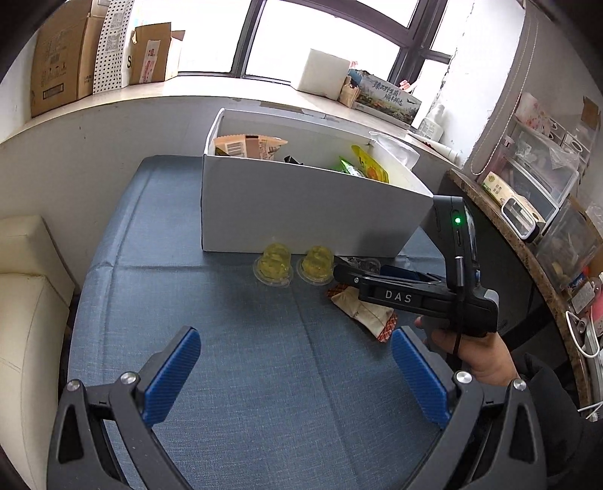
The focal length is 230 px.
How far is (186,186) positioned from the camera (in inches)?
13.14

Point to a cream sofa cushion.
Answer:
[26,301]

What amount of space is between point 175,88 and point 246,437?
64.5cm

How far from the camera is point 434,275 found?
0.264 m

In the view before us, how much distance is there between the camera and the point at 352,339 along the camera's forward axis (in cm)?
23.2

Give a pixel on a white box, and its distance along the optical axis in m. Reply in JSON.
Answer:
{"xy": [320, 73], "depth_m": 0.613}

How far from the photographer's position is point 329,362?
0.209m

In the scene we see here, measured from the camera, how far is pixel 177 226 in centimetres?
27.0

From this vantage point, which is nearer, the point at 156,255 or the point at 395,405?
the point at 395,405

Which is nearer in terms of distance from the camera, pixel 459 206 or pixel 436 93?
pixel 459 206

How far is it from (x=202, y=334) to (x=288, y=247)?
142 millimetres

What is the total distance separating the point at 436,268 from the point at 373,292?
26.3 centimetres

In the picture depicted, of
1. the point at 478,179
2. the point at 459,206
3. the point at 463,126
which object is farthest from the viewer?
the point at 478,179

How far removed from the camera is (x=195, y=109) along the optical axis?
1.119ft

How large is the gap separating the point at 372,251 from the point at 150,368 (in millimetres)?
308

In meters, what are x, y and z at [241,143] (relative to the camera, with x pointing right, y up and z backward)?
(-0.055, 0.117, -0.203)

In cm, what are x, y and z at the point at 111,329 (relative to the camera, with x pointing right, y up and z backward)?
(-17.7, -6.5, -16.1)

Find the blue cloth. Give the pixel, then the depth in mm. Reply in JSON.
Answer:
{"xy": [245, 377], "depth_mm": 179}

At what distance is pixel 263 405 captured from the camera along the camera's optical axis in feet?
0.543

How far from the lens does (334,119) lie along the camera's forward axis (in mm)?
433
